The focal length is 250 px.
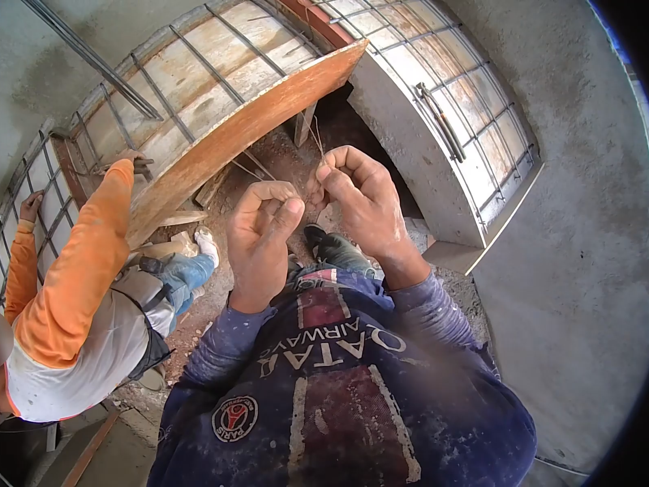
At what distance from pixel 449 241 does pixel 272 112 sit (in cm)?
64.3

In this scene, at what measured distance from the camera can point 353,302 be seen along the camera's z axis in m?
0.401

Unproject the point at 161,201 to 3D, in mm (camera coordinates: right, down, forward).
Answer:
(-367, -96, 472)

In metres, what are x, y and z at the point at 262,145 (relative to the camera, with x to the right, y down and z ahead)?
(-0.331, -0.543, 1.267)

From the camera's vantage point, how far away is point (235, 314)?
27.2cm

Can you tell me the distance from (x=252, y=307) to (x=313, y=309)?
0.138 metres

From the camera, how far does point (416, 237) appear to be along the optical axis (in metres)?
1.495

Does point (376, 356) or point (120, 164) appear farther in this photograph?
point (120, 164)

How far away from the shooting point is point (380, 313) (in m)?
0.388

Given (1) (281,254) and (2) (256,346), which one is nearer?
(1) (281,254)

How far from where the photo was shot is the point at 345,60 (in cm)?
45.8

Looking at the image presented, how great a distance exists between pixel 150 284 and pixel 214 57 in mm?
682

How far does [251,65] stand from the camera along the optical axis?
0.529 m

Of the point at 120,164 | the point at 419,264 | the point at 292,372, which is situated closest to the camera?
the point at 292,372

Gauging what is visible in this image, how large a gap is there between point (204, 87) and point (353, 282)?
2.059 ft

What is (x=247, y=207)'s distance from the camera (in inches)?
9.98

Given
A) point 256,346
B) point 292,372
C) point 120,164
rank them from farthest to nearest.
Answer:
point 120,164
point 256,346
point 292,372

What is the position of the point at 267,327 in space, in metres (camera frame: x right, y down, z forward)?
(-0.088, 0.135, 0.374)

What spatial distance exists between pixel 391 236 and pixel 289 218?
107 mm

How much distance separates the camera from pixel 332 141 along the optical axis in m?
1.334

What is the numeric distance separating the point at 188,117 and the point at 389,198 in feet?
1.867

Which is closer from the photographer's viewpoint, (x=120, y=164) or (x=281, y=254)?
(x=281, y=254)

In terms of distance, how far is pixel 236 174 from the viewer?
4.313ft
